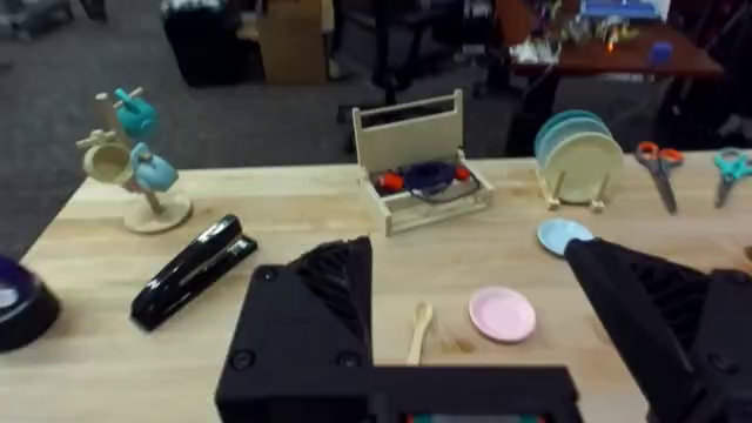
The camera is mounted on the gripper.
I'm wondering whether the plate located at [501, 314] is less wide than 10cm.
Yes.
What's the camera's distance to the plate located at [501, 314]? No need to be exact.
53cm.
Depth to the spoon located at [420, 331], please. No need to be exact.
51cm.
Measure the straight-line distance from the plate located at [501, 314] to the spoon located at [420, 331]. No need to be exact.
10cm.
